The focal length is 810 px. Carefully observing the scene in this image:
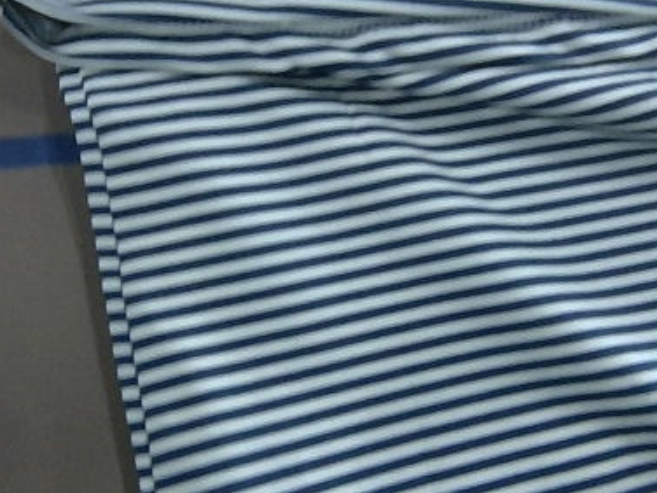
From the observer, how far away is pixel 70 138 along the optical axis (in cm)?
22.7

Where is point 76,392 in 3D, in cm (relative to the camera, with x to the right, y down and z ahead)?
(-6.8, 4.0, 21.8)

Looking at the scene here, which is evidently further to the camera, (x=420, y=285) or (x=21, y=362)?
(x=420, y=285)

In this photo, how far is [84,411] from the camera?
218 mm

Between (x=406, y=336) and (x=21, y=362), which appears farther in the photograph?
(x=406, y=336)

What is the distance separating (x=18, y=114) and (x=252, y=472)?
12.0cm

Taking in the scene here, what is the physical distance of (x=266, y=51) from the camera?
236mm

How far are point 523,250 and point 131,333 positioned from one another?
11.7cm

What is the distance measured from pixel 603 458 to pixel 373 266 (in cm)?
9.0

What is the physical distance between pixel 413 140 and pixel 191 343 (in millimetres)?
89

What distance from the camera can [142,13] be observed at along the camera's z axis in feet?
0.76

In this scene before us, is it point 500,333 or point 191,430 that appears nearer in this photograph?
point 191,430

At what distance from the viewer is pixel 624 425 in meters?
0.25

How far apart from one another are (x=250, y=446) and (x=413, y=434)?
47 millimetres

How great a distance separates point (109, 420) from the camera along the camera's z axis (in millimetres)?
219

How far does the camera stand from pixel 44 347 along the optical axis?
21.9cm

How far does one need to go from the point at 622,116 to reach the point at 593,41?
0.082 ft

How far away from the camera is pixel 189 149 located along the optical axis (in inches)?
8.98

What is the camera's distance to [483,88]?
9.72 inches

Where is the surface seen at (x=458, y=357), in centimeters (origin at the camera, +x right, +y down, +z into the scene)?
(3.8, 3.2, 24.1)

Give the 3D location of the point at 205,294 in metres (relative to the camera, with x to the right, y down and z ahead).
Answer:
(-0.035, 0.013, 0.227)
